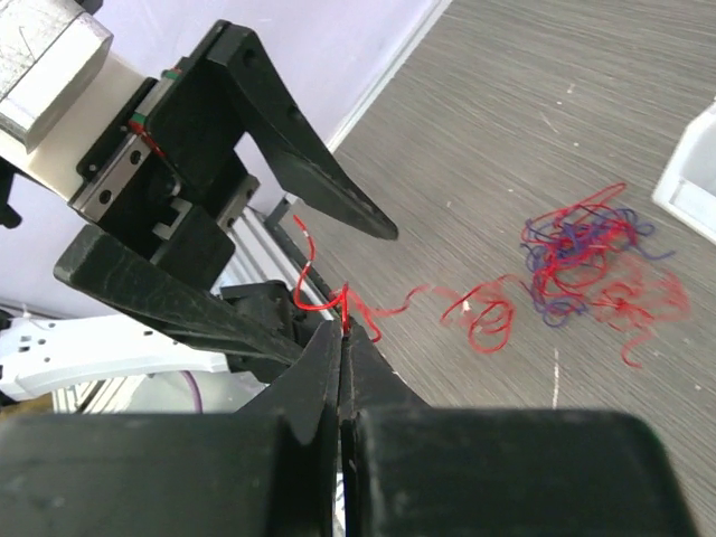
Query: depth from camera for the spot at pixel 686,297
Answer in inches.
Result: 14.6 inches
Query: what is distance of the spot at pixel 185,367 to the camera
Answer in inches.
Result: 17.9 inches
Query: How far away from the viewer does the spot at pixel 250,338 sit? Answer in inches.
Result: 8.5 inches
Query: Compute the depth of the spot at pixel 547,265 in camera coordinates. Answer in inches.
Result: 17.5 inches
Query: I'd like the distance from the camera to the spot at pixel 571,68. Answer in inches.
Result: 19.7 inches
